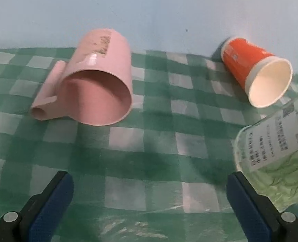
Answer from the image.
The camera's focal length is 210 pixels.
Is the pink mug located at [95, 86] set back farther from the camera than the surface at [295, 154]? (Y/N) Y
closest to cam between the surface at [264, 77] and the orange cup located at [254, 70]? the orange cup located at [254, 70]
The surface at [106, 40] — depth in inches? 8.0 inches
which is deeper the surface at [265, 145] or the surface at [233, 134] the surface at [233, 134]
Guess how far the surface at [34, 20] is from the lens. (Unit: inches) 10.3 inches
